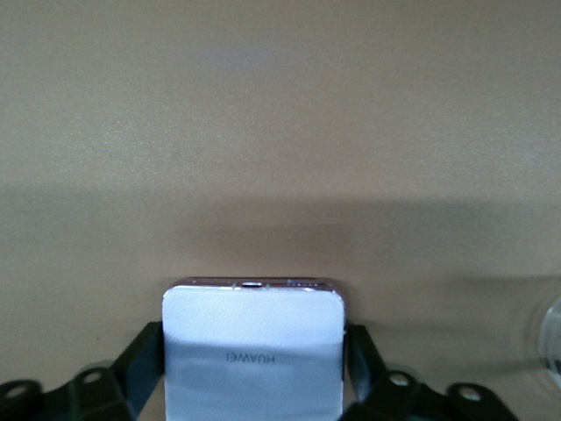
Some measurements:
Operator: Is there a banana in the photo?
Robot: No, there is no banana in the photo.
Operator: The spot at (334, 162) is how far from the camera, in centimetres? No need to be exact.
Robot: 15
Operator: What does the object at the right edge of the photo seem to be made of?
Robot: It seems to be made of clear glass or plastic.
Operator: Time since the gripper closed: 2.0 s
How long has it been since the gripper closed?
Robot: 2.0 seconds
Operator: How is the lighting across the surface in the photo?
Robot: The lighting is dim and uneven, with soft shadows across the surface.
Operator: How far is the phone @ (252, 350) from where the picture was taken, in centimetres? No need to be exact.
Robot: 14
